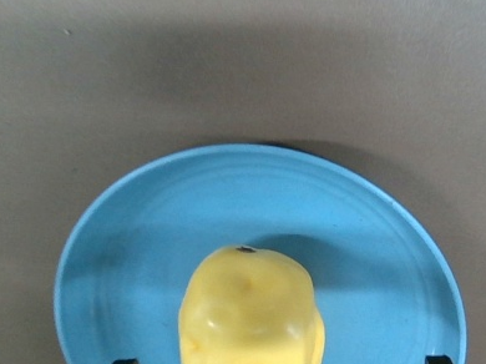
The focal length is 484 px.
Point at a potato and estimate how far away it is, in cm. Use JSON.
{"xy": [251, 343], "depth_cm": 19.8}
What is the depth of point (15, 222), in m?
0.252
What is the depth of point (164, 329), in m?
0.253
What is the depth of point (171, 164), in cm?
22.2
